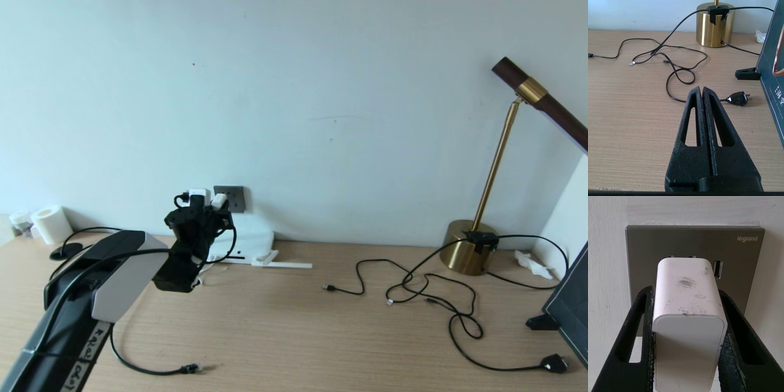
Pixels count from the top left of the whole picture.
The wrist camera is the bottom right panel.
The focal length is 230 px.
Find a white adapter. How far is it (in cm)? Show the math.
Location: (687, 322)
Edges: (652, 326), (727, 326)
Span in pixels = 727 - 652 = 75 px
True span ≈ 2.9 cm
Depth = focal length × true span / span in pixels = 230 × 2.9 / 75 = 8.9 cm
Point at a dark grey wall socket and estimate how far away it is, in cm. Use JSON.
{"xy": [655, 247], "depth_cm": 14.4}
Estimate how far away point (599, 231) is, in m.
0.14
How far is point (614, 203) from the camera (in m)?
0.14
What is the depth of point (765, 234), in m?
0.15
